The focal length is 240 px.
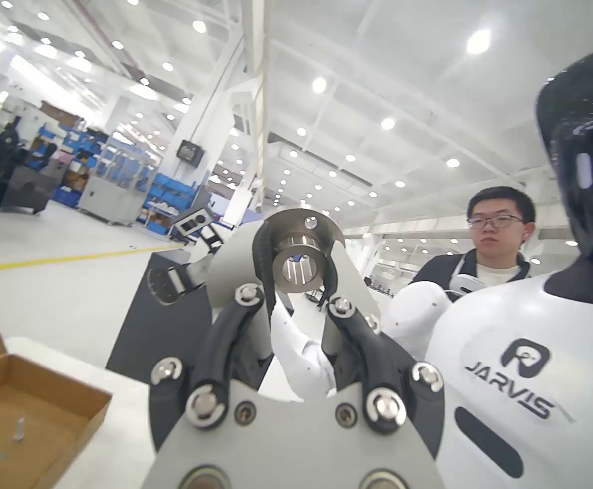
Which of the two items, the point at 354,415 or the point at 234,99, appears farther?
the point at 234,99

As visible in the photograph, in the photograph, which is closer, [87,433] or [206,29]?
[87,433]

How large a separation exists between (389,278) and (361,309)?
25.358ft

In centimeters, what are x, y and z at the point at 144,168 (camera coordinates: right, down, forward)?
(-351.7, -175.6, 538.6)

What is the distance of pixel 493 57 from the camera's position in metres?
3.21

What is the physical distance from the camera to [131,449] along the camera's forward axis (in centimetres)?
40.7

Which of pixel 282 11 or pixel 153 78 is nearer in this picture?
pixel 282 11

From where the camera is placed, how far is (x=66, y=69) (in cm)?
553.6

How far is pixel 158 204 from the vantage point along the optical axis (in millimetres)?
5821

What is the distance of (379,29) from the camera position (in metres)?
3.55

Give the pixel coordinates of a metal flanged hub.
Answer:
(298,260)

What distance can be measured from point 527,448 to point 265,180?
8.38 m

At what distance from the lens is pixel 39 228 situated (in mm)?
3050

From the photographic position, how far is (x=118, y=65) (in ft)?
18.67

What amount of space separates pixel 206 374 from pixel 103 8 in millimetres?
7868

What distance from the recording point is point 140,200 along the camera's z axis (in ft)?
18.04

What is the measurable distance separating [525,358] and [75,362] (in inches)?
32.50

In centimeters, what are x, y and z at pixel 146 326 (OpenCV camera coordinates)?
(-71.8, 39.5, 110.8)
